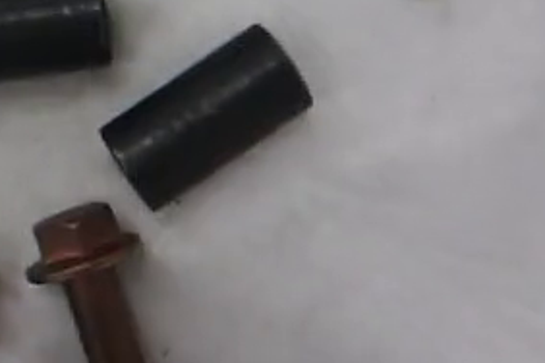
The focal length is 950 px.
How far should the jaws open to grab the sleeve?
1.6 cm
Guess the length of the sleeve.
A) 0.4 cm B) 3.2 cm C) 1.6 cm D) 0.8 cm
B
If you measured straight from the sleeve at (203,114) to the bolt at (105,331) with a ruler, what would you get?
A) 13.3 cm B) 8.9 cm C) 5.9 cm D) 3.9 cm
D
